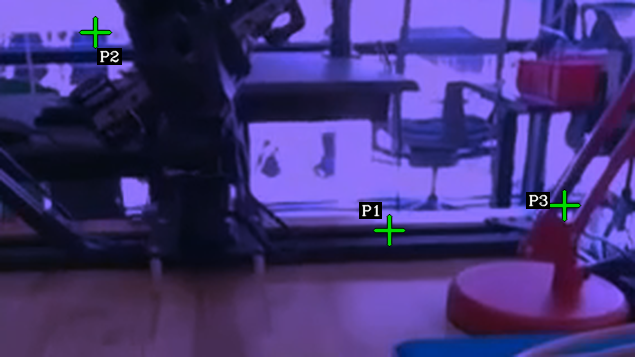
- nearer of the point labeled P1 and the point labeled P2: point labeled P1
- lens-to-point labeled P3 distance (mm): 651
